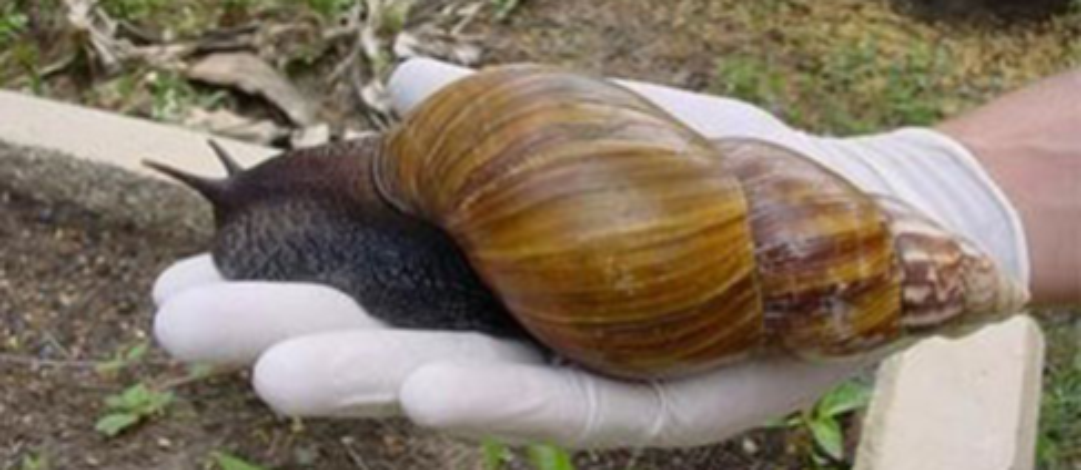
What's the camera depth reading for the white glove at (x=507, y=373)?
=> Roughly 75.1 centimeters.
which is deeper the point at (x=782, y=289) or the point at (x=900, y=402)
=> I think the point at (x=900, y=402).
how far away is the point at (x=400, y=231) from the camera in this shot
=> The depth is 79.1 centimeters.
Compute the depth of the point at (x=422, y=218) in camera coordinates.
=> Around 77.7 centimeters.
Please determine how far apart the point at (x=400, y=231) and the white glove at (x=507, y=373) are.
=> That's roughly 5.9 centimeters.
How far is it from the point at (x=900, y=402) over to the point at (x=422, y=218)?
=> I'd say 21.9 centimeters.
